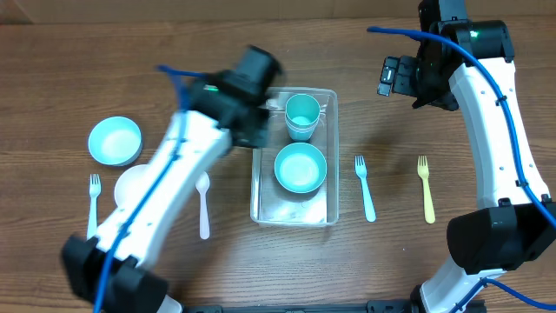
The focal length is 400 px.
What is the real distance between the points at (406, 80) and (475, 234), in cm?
30.6
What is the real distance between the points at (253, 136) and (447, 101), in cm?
33.4
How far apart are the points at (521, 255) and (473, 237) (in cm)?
7.2
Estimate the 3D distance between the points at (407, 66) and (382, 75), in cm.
4.3
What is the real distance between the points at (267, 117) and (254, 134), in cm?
3.5
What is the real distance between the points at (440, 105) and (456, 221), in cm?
25.2
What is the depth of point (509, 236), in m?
0.439
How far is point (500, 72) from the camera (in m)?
0.478
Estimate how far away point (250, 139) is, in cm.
65.8
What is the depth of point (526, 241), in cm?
47.8
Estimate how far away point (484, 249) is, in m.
0.458
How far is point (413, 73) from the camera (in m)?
0.653
